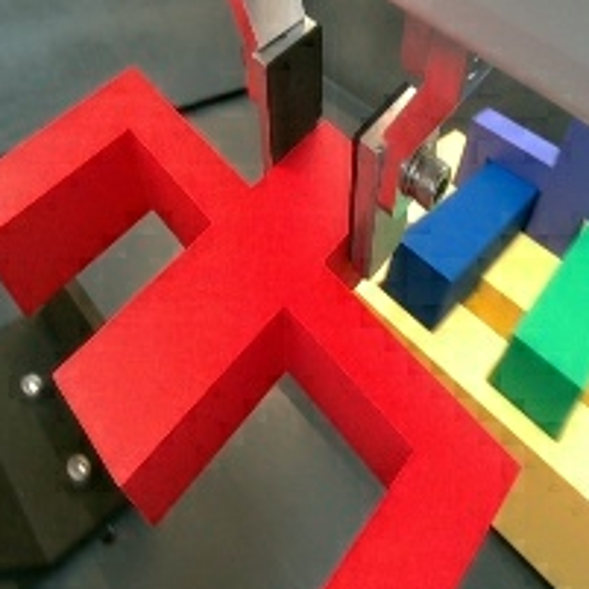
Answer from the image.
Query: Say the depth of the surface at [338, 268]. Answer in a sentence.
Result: The surface at [338, 268] is at a depth of 13.5 cm.
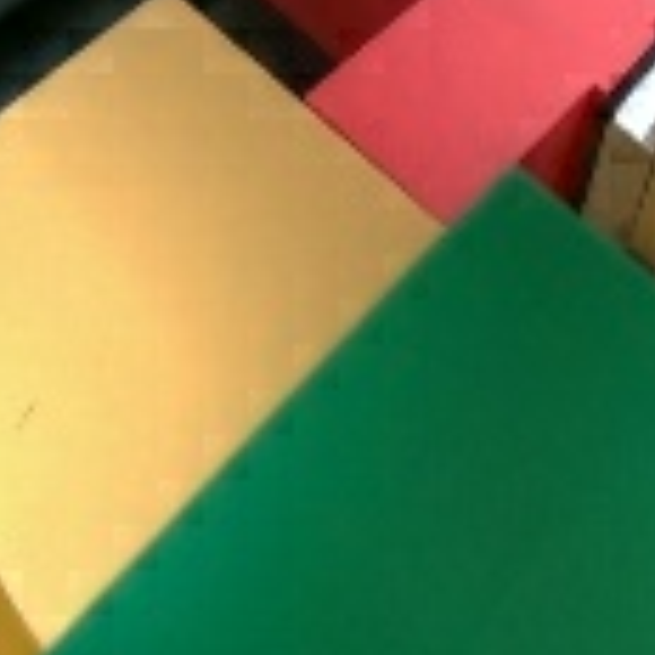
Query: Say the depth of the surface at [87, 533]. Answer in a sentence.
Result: The surface at [87, 533] is at a depth of 7.2 cm.
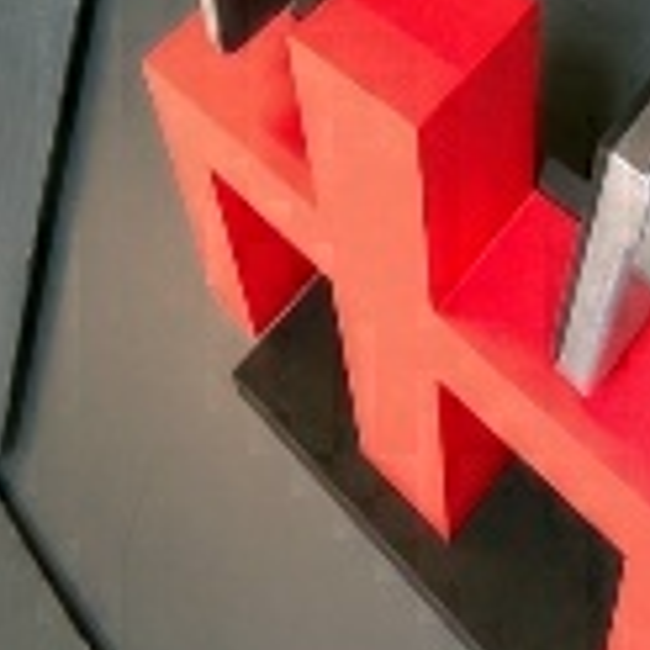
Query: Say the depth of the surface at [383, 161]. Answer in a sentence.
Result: The surface at [383, 161] is at a depth of 13.3 cm.
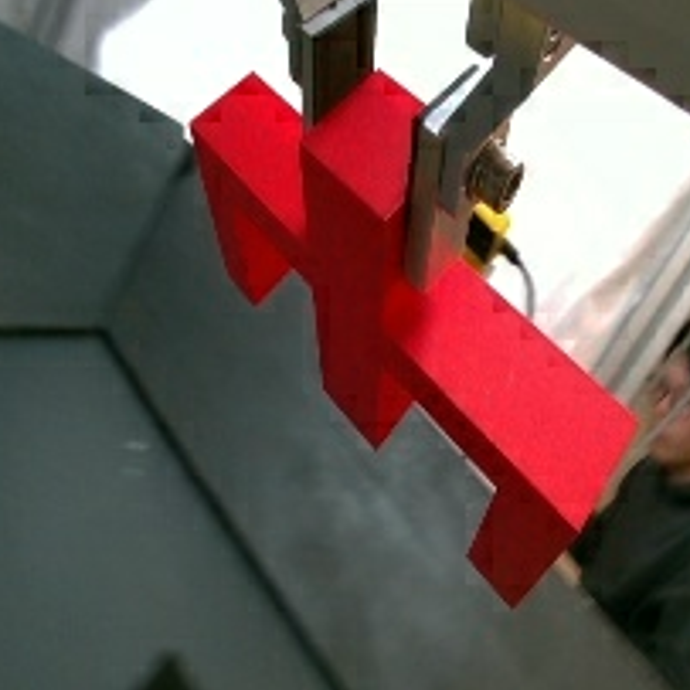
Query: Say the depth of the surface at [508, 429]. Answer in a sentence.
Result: The surface at [508, 429] is at a depth of 13.7 cm.
